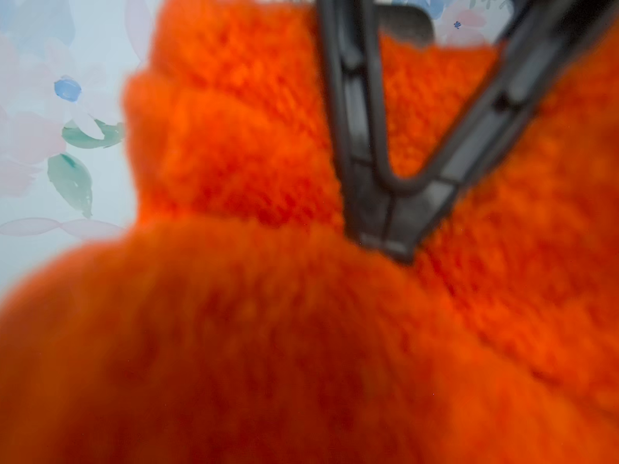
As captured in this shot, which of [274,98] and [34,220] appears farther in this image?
[34,220]

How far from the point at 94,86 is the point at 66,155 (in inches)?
4.25

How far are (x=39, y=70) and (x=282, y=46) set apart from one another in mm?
498

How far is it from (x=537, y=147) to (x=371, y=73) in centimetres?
4.3

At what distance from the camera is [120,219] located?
1.511ft

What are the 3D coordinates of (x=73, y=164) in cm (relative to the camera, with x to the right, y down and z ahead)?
(-35.0, -9.4, 41.0)

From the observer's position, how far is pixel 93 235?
0.437m

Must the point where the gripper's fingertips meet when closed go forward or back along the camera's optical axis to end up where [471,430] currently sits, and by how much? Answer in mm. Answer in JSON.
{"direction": "back", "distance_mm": 38}

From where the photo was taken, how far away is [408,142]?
7.0 cm

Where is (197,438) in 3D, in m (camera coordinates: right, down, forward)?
(-0.025, 0.043, 0.058)

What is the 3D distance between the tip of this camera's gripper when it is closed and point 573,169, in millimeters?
93

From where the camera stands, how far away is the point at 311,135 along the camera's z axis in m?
0.069

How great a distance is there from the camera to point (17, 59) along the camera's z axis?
1.182ft

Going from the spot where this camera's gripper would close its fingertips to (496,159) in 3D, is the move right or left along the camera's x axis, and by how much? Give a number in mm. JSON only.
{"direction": "right", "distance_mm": 41}

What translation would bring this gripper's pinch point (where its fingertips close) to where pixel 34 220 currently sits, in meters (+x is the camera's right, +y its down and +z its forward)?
(-0.391, -0.067, 0.294)

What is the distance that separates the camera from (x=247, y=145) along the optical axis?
0.218 ft

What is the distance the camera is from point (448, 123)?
0.068 metres

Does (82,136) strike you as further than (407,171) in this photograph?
Yes

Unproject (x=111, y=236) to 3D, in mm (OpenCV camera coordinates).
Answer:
(-329, 8, 454)

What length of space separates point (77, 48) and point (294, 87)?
20.20 inches

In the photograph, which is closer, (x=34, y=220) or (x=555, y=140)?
(x=555, y=140)

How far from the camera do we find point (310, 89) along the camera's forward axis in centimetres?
6.8

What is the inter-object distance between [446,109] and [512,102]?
1.4cm

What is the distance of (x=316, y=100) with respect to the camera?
0.225 feet

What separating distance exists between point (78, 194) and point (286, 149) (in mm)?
492
